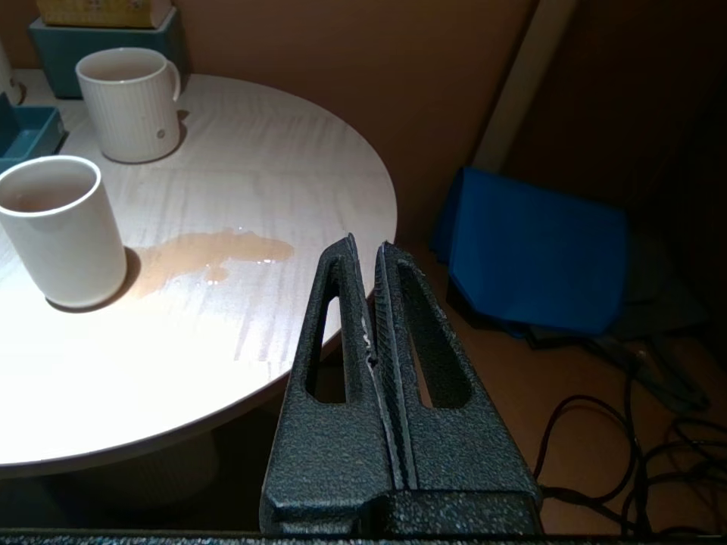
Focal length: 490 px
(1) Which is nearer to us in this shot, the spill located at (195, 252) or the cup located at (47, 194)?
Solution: The cup.
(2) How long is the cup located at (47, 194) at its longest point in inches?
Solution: 4.6in.
